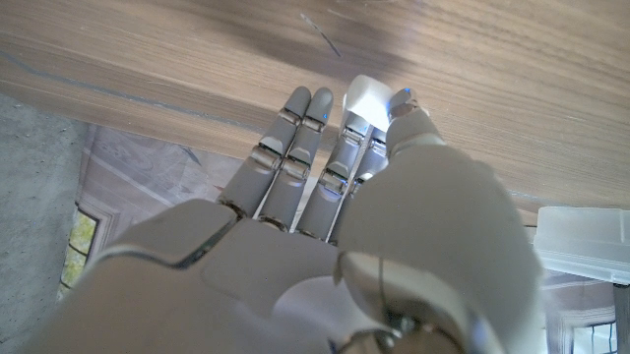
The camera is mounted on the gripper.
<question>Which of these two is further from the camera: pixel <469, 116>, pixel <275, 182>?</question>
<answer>Pixel <469, 116></answer>
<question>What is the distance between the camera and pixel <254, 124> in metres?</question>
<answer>0.314 m</answer>
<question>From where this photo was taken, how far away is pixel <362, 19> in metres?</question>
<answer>0.125 m</answer>
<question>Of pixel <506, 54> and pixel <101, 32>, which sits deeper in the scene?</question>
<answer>Pixel <101, 32></answer>
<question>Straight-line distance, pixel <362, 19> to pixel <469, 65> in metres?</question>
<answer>0.074 m</answer>
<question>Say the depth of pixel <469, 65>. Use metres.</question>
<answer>0.140 m</answer>
